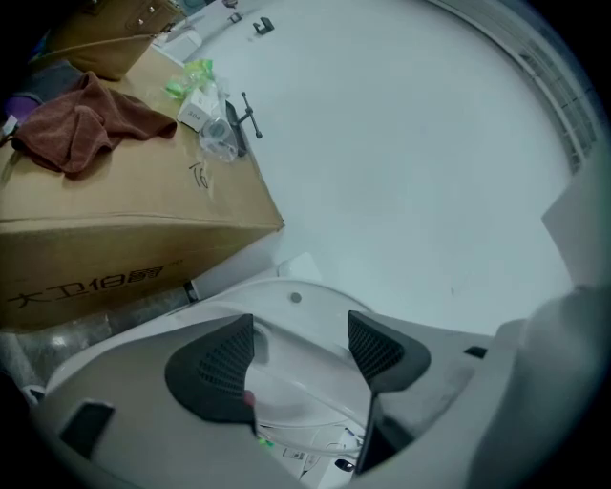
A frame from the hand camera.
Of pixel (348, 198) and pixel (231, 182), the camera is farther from pixel (348, 198).
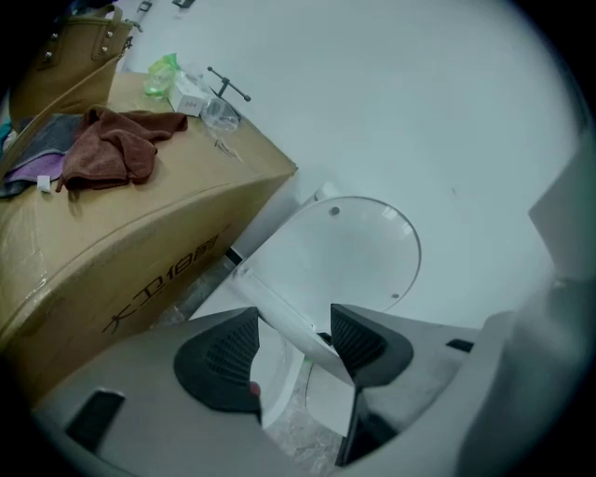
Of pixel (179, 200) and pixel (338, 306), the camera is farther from pixel (179, 200).
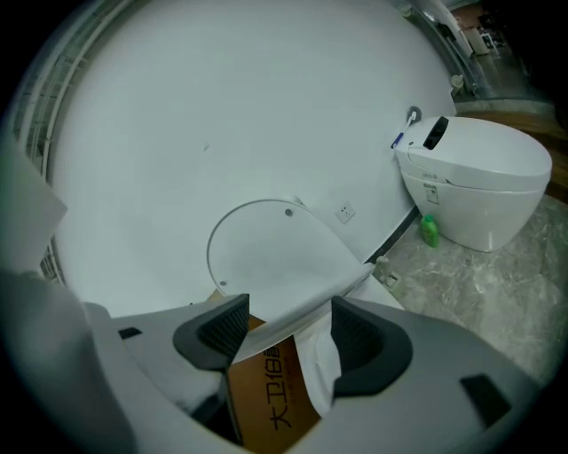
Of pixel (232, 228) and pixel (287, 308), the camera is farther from pixel (287, 308).
